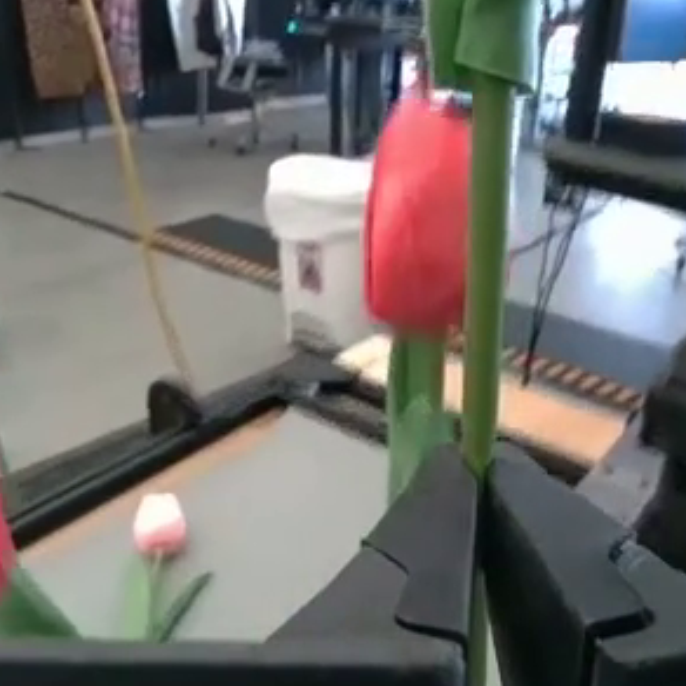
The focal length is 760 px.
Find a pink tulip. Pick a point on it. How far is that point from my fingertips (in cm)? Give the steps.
Where the fingertips would meet: at (473, 493), depth ≈ 11.0 cm
Pink tulip: at (158, 529), depth ≈ 50.2 cm
Forward = object depth − fingertip depth = 50.2 − 11.0 = 39.2 cm
Right of the fingertips ≈ -17.2 cm
Down from the fingertips ≈ 9.3 cm
Total distance = √(forward² + right² + down²) = √(39.2² + (-17.2)² + 9.3²) = 43.8 cm
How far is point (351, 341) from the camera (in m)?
2.573
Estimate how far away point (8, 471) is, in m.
1.954
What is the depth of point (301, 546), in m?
0.520
